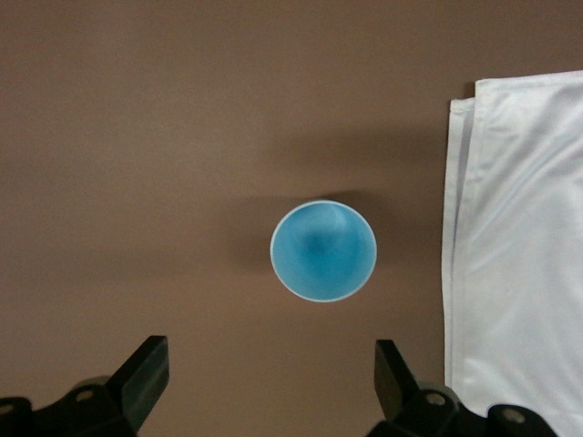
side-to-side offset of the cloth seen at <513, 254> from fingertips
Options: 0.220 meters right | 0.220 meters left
0.220 meters right
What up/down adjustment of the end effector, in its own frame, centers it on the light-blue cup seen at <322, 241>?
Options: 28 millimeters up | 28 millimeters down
28 millimeters up
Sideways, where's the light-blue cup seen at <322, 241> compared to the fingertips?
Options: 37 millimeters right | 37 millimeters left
37 millimeters right
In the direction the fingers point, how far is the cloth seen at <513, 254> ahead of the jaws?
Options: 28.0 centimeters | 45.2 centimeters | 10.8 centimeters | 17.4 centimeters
17.4 centimeters
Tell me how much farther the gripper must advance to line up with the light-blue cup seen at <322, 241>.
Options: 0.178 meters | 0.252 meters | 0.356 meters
0.178 meters
